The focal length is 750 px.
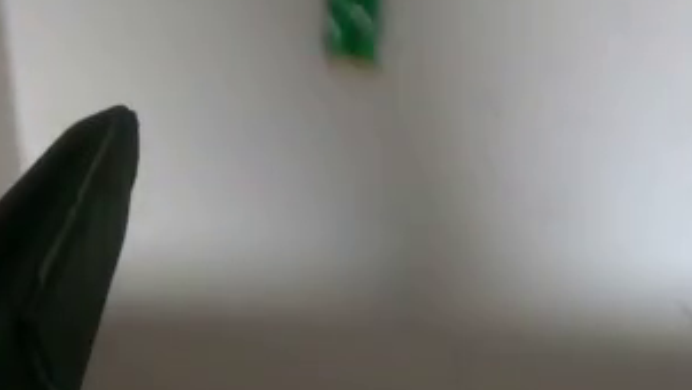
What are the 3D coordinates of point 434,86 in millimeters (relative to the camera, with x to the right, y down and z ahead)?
(25, -31, 212)

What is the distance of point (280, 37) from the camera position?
20.9cm

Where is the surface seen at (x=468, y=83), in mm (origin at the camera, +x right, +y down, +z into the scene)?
(35, -32, 211)

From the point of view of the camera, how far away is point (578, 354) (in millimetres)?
243

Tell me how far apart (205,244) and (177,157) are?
0.097ft

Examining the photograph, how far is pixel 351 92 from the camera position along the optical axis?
214 millimetres

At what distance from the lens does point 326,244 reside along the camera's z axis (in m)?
0.234

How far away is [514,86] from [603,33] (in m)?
0.028

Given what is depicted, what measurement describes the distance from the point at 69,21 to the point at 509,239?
0.144 metres

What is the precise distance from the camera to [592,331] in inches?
9.42

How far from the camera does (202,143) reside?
0.730 feet

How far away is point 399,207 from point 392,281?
25 millimetres

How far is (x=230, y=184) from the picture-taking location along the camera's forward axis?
22.7 cm

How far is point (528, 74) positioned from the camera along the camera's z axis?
20.9 centimetres

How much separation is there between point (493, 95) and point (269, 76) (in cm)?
6.4

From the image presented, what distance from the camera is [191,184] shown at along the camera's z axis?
22.8cm

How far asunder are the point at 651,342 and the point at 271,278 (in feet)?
0.405

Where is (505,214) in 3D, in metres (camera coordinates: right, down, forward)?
(0.048, 0.006, 0.226)
